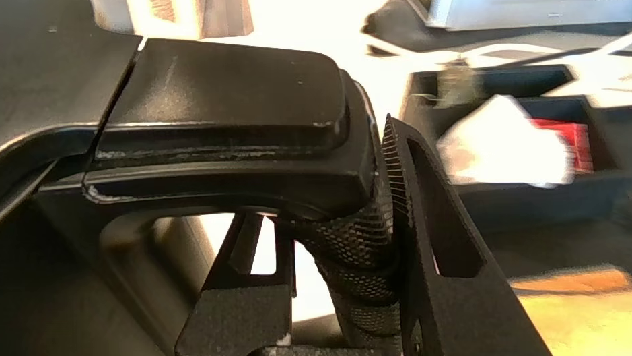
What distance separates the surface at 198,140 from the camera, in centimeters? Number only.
7.9
